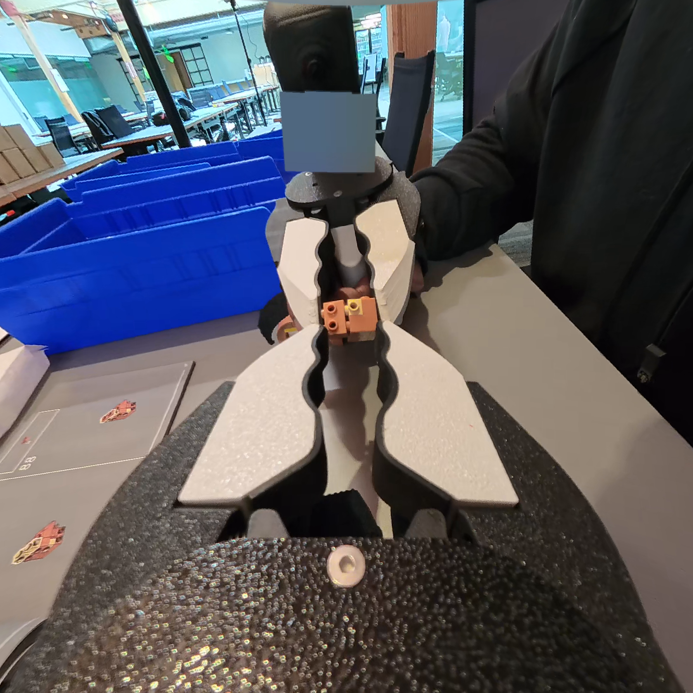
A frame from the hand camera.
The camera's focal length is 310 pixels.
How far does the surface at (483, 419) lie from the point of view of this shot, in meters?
Approximately 0.080 meters.
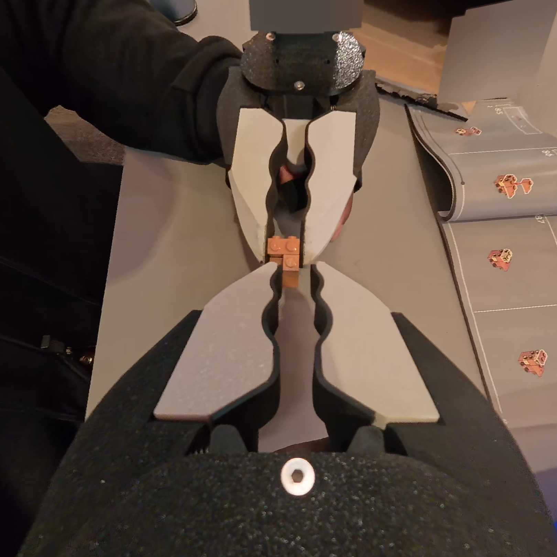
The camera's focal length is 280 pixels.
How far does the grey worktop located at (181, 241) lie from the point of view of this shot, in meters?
Approximately 0.273 meters.
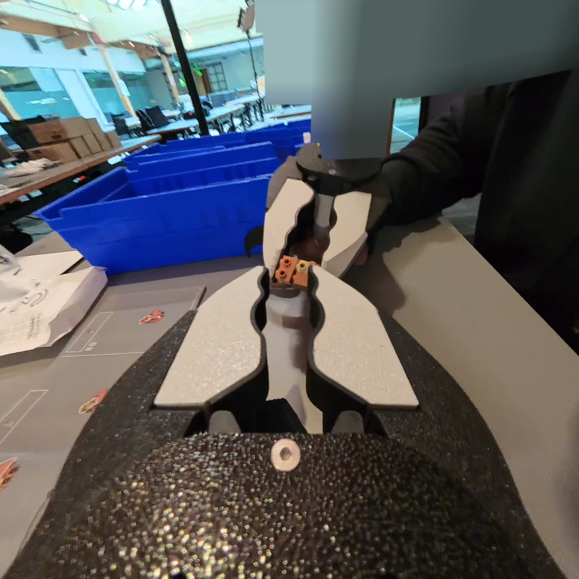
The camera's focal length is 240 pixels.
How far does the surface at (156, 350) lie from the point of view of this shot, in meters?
Approximately 0.077 meters.
